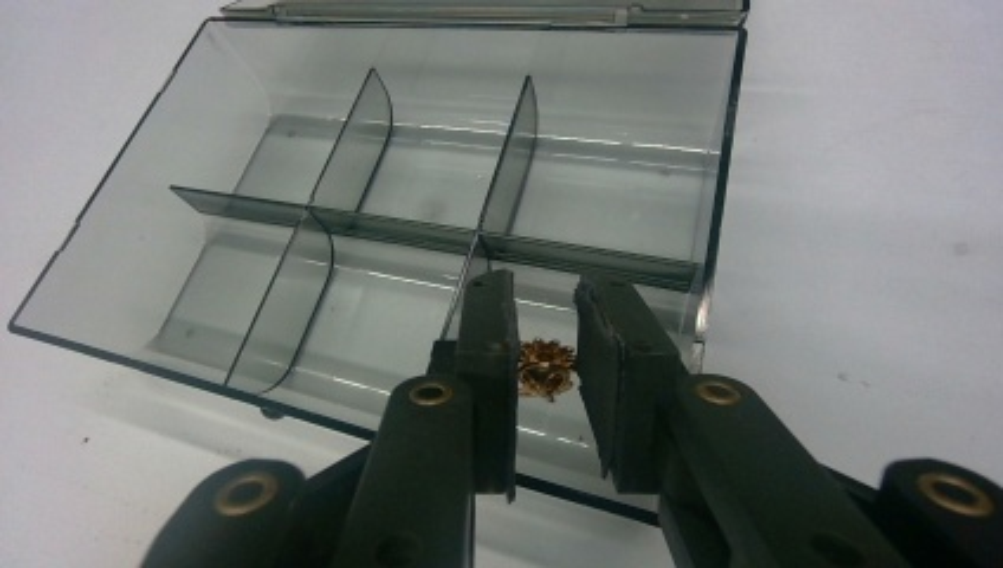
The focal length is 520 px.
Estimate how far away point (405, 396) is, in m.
0.07
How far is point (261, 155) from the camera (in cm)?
21.4
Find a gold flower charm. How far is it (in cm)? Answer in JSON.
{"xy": [545, 356], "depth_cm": 10.3}
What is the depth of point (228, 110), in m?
0.20
